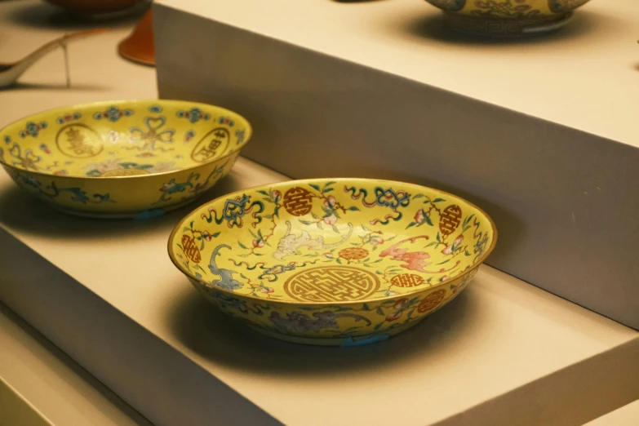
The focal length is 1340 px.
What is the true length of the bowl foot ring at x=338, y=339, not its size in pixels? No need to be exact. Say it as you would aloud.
Eighty-seven millimetres.
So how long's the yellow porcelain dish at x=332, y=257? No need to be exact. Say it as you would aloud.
One hundred eighty-one millimetres.
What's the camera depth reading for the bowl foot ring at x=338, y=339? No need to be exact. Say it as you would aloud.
Six hundred ninety-one millimetres.
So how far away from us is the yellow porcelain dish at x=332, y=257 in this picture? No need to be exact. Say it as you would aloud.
Seven hundred seventy-nine millimetres.
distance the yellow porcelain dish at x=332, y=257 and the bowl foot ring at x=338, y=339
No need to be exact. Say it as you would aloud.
Ninety-six millimetres.
